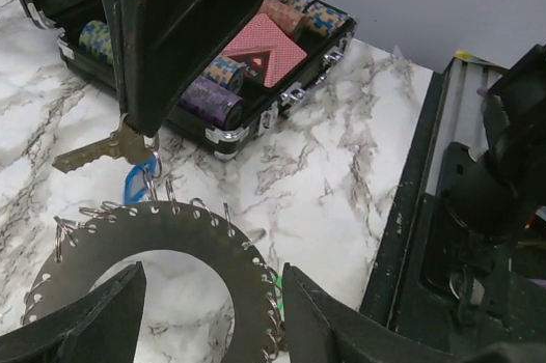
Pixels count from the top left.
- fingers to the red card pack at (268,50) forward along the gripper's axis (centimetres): 35.2
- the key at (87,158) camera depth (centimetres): 16.8
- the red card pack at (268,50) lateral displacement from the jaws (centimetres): 4.9 to the right
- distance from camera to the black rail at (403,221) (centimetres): 37.4
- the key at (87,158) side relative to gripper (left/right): left
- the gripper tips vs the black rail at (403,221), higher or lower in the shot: lower
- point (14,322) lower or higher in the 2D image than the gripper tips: lower
